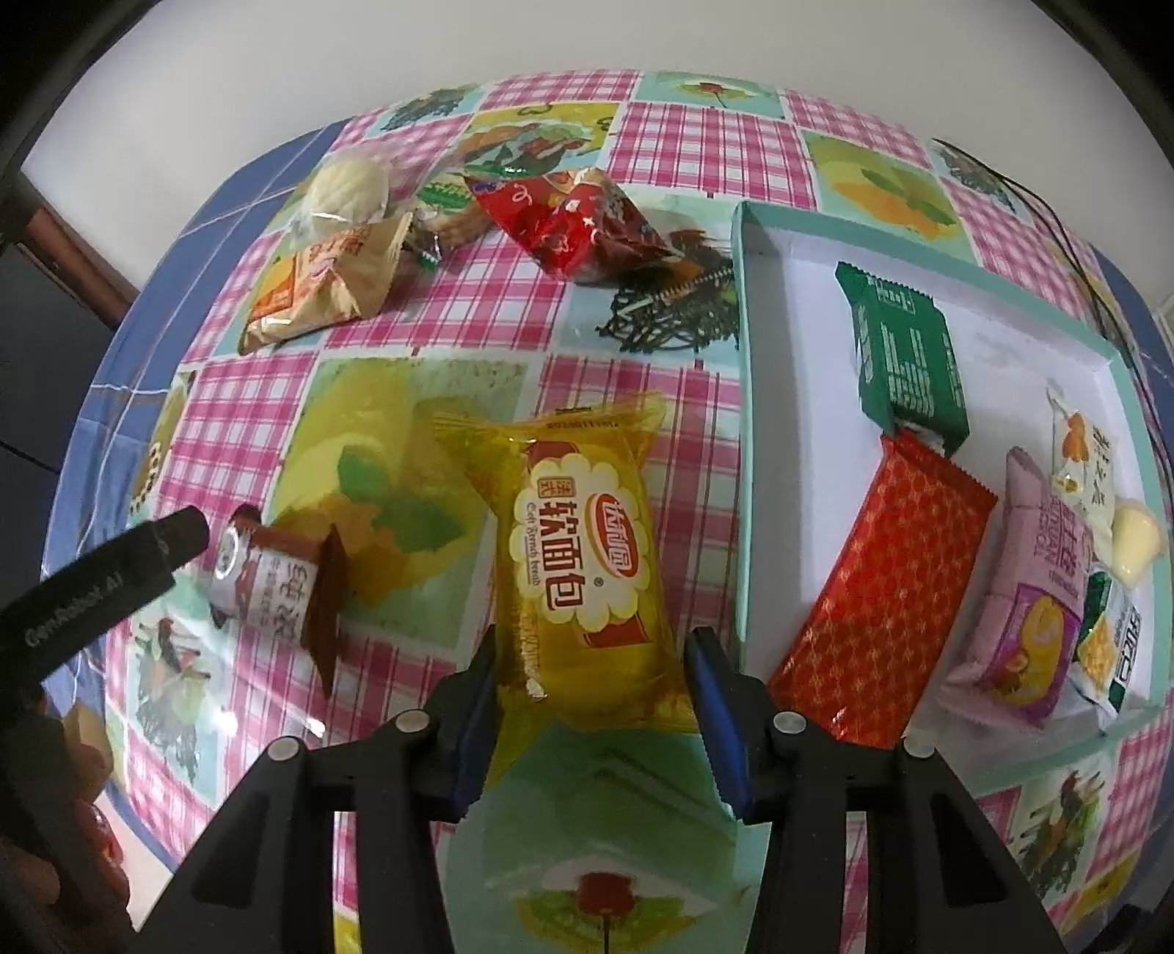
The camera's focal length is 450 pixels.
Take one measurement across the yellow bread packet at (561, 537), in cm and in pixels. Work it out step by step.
True span ≈ 7.8 cm
Endpoints: (549, 415), (580, 728)
Span in pixels = √((580 − 549)² + (728 − 415)²) = 315 px
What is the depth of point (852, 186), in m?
0.187
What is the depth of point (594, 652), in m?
0.094
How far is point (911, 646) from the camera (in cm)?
11.9
